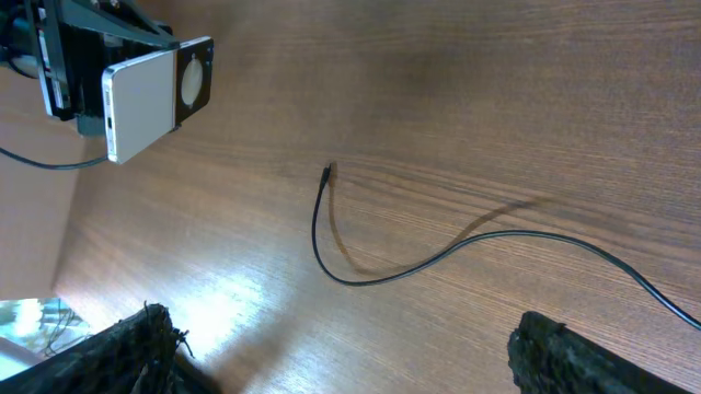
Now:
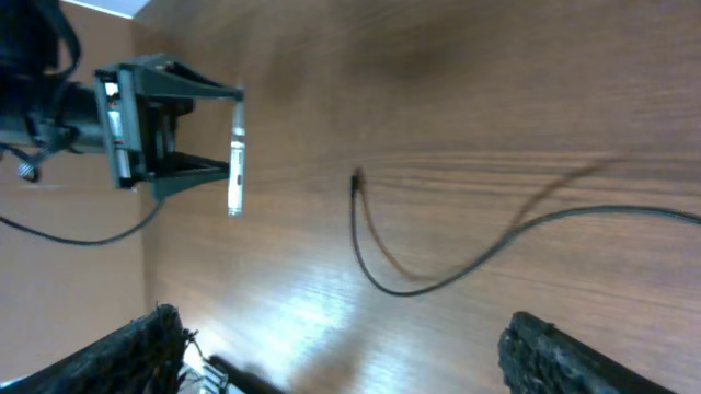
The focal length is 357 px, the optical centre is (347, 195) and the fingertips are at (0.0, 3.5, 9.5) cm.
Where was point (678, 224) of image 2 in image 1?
[583, 259]
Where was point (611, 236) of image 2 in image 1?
[532, 261]
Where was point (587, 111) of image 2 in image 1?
[536, 156]
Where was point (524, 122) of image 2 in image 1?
[486, 154]
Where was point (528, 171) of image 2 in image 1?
[481, 195]
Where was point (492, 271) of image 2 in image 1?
[431, 275]
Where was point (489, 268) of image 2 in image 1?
[428, 272]
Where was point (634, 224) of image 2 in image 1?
[552, 254]
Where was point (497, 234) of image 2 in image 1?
[444, 244]
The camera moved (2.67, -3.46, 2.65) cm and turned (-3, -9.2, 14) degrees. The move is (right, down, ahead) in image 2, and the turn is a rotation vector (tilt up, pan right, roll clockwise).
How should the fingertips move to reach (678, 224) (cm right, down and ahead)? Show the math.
In image 1: (583, 259)
Lens distortion: small
Corrected for the turn = (583, 259) rotated by (3, 9.2, -14) degrees = (682, 173)
Parallax in y = 173 - 224 = -51 px
Pixels from centre = 173 - 195 = -22 px
Depth = (focal length × move down - pixels from centre × move ahead) / parallax = (357 × (-3.46) - (-22) × 2.65) / (-51) = (-1235.22 - (-58.3)) / (-51) = -1176.92 / (-51) = 23.1 cm
Right of the camera ≈ 21.7 cm
Down from the camera ≈ 1.9 cm
Offset = (right, down, depth) - fingertips = (21.7, 1.9, 23.1) - (0.0, 3.5, 9.5) = (21.7, -1.6, 13.6) cm
Is that point where the fingertips would close? no
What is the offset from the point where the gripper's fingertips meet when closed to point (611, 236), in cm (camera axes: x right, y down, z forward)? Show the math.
In image 1: (532, 261)
Lens distortion: small
Corrected for the turn = (532, 261) rotated by (3, 9.2, -14) degrees = (620, 189)
Parallax in y = 189 - 236 = -47 px
Pixels from centre = 189 - 195 = -6 px
Depth = (focal length × move down - pixels from centre × move ahead) / parallax = (357 × (-3.46) - (-6) × 2.65) / (-47) = (-1235.22 - (-15.9)) / (-47) = -1219.32 / (-47) = 25.9 cm
Right of the camera ≈ 19.4 cm
Down from the camera ≈ 3.1 cm
Offset = (right, down, depth) - fingertips = (19.4, 3.1, 25.9) - (0.0, 3.5, 9.5) = (19.4, -0.4, 16.4) cm
Is that point where the fingertips would close? no
